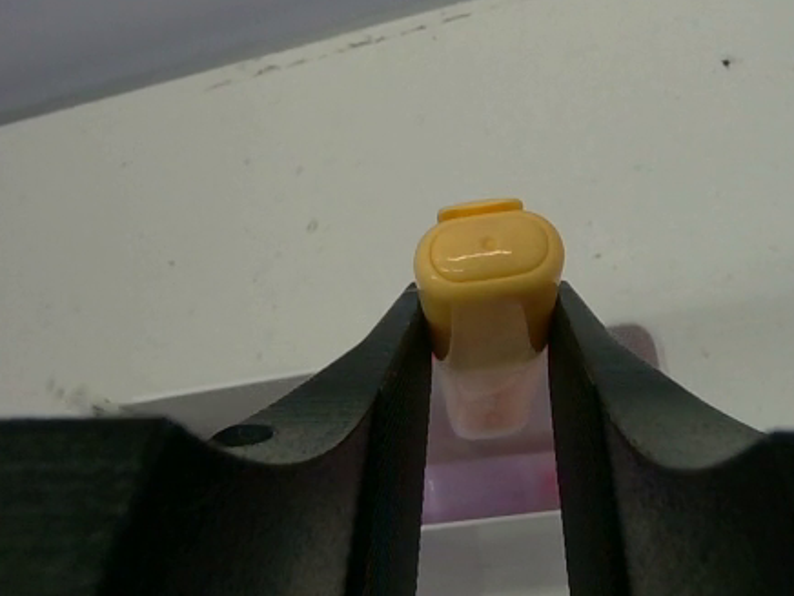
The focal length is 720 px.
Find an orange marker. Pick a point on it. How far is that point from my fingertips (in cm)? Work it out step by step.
Where the fingertips would meet: at (490, 288), depth ≈ 14.9 cm
Orange marker: at (488, 265), depth ≈ 11.9 cm
Forward = object depth - fingertip depth = 11.9 - 14.9 = -3.0 cm
Right of the fingertips ≈ 0.0 cm
Down from the fingertips ≈ -0.8 cm
Total distance = √(forward² + right² + down²) = √((-3.0)² + 0.0² + (-0.8)²) = 3.1 cm
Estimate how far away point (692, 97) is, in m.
0.41
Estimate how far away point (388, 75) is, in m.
0.48
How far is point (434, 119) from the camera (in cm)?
45.4
